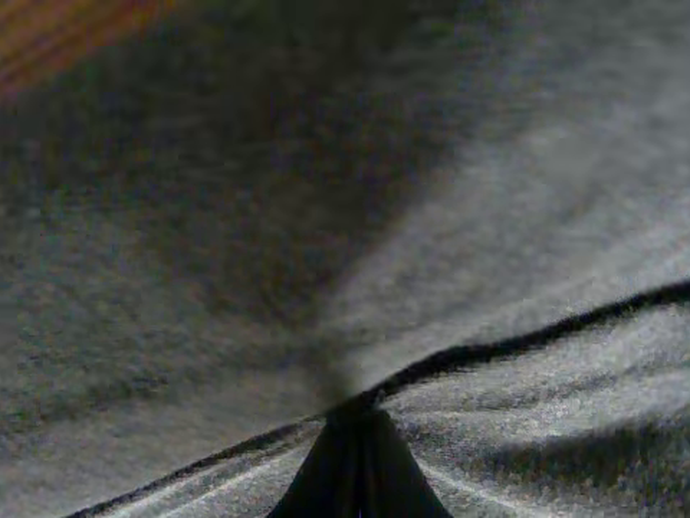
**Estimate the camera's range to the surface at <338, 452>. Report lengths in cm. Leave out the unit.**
7.1

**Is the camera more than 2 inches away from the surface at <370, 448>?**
yes

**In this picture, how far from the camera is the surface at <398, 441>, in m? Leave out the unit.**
0.075

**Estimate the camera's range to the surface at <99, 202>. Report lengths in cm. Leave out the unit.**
6.5

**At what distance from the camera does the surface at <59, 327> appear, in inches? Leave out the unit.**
3.0

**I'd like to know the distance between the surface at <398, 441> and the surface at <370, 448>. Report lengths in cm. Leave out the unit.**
0.5

